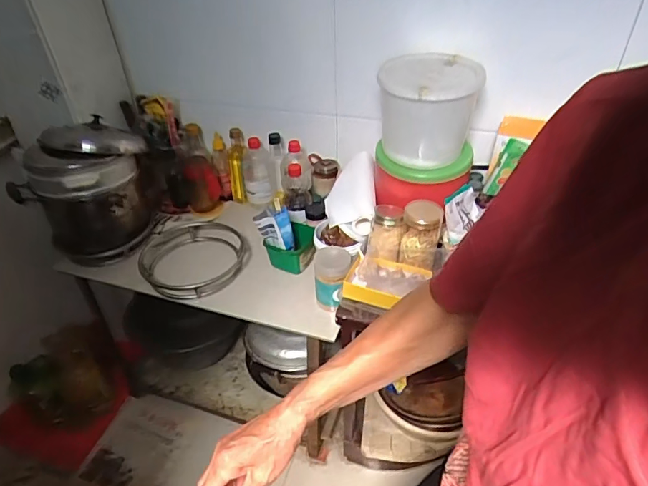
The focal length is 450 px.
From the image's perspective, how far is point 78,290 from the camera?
146.9 cm

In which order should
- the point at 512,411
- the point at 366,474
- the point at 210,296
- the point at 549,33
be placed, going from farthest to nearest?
the point at 366,474 > the point at 210,296 > the point at 549,33 > the point at 512,411

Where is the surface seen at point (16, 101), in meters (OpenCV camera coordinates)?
(-0.779, -0.357, 1.124)

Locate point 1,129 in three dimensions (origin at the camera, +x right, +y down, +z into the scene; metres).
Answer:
(-0.830, -0.291, 1.145)

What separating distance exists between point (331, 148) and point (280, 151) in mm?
366

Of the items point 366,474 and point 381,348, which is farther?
point 366,474

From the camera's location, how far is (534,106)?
3.162 ft

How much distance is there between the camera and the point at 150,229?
1.18 metres

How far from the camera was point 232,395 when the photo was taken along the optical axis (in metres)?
1.44

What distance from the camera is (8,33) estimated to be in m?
1.04

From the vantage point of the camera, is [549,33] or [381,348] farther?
[549,33]

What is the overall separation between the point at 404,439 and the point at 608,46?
3.518ft

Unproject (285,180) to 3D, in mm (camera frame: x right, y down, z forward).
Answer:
(-97, -156, 1128)

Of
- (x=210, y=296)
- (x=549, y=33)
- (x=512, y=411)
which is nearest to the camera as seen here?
(x=512, y=411)

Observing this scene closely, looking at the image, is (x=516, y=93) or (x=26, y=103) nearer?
(x=516, y=93)

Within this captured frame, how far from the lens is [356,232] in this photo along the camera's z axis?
3.366 feet

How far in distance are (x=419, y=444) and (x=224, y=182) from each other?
93.0cm

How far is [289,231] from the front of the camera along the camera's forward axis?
3.498ft

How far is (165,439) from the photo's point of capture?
4.639 ft

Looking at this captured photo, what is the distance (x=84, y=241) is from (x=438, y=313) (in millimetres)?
989

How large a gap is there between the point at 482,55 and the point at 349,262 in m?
0.50

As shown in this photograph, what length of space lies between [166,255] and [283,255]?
35.1 cm

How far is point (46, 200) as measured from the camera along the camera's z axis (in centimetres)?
103.4
